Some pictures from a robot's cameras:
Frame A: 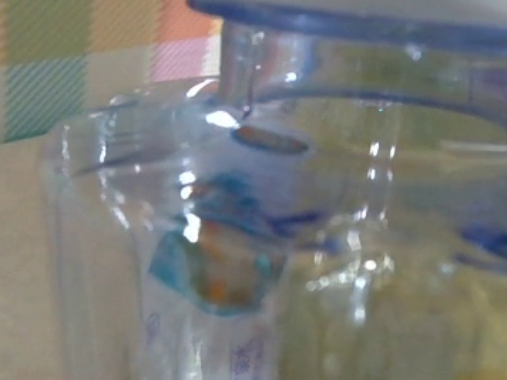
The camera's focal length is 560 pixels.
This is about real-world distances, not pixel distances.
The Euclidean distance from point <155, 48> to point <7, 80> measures 175 mm.
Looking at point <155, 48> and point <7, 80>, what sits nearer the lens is point <7, 80>.
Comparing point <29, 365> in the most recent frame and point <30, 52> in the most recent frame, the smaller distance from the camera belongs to point <29, 365> in the most recent frame.
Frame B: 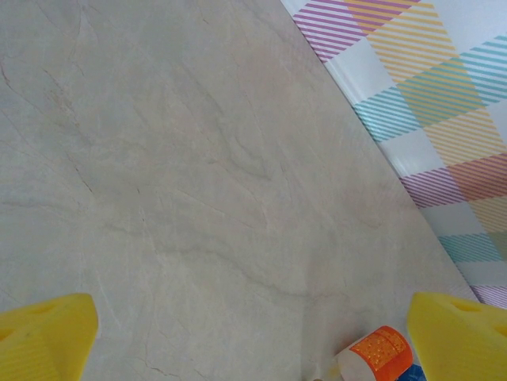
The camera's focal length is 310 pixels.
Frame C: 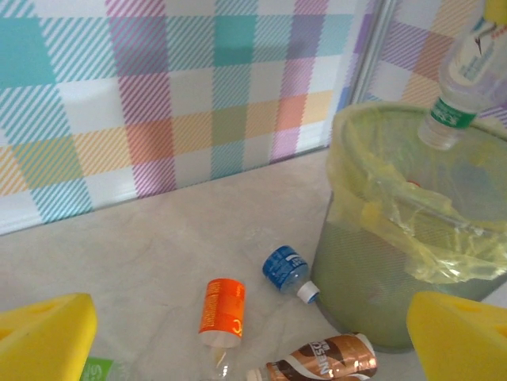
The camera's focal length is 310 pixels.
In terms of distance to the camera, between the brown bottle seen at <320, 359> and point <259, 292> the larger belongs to point <259, 292>.
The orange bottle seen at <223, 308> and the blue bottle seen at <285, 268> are 119 mm apart.
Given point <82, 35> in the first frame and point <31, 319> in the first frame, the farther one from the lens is point <82, 35> in the first frame.
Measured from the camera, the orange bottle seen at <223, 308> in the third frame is 418 mm away.
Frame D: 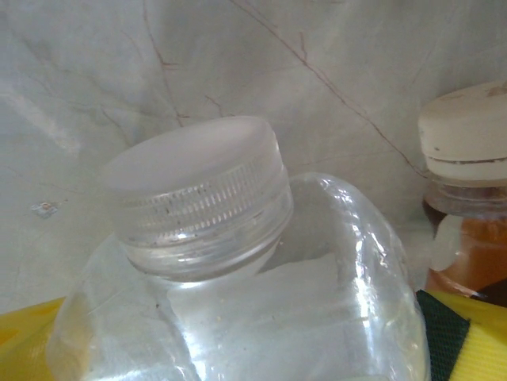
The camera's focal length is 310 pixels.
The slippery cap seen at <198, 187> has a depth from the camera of 84 mm.
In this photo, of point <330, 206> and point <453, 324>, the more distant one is point <330, 206>.
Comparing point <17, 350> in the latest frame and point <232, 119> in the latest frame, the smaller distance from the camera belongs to point <17, 350> in the latest frame.
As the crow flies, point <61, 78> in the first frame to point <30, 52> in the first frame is 53 mm.
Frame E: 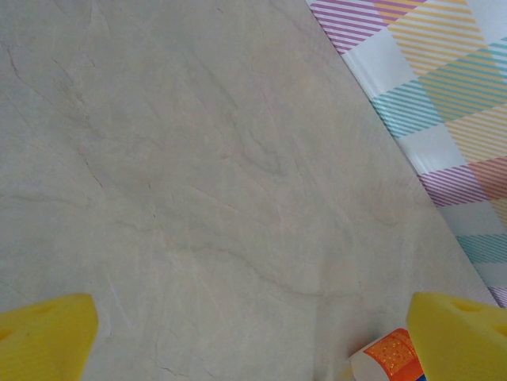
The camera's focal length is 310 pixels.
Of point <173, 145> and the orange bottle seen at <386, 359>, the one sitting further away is the orange bottle seen at <386, 359>.
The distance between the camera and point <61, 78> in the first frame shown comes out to 617 mm.
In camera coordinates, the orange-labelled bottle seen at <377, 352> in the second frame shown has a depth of 375 mm.
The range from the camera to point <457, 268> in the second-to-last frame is 91 mm.
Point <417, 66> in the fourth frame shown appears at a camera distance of 91 mm.
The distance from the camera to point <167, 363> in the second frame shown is 279 mm.
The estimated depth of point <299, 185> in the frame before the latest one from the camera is 104 mm.
